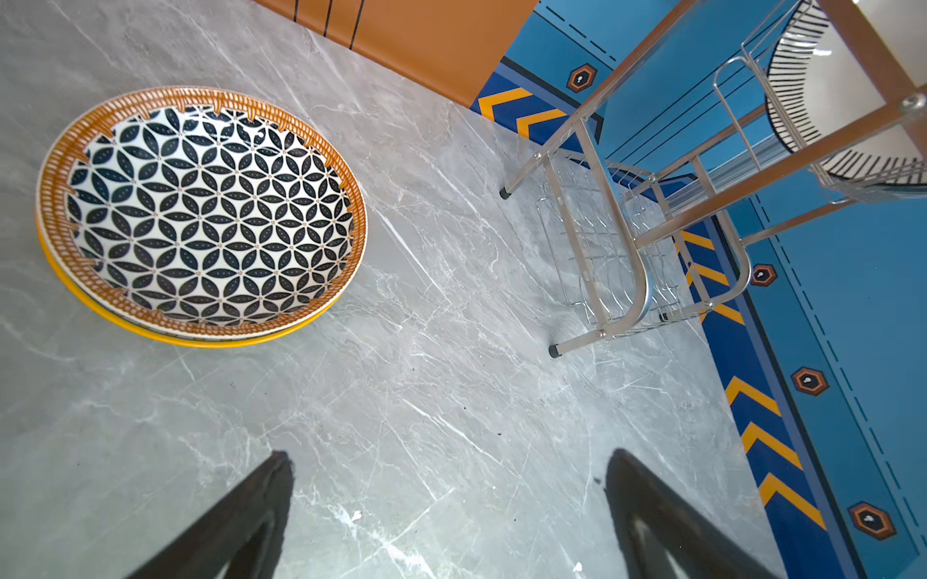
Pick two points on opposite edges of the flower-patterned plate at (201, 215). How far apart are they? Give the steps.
Actual span ≈ 20.4 cm
Opposite edges: (185, 344), (217, 89)
Span in the image = √((217 - 185)² + (344 - 89)²) = 257 px
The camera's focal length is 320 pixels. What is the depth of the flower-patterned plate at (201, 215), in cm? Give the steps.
Distance = focal length · actual span / span in the image = 320 · 20.4 / 257 = 25.4 cm
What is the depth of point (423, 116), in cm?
46.7
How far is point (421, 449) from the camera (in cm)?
30.3
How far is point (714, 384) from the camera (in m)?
0.624
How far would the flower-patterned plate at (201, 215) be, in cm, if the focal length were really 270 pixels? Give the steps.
Distance = focal length · actual span / span in the image = 270 · 20.4 / 257 = 21.4 cm
